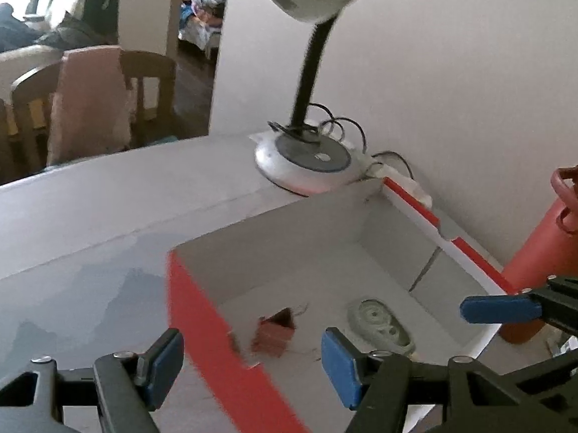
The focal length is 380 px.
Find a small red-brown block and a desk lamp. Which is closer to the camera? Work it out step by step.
Small red-brown block: at (275, 328), depth ~ 30.3 cm
Desk lamp: at (307, 159), depth ~ 54.4 cm
Compare the depths: 30.3 < 54.4
Closer: small red-brown block
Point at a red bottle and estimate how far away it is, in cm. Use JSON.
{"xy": [557, 249], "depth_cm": 29.7}
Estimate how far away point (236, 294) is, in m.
0.376
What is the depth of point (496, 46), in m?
0.427
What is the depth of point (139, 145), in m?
1.001
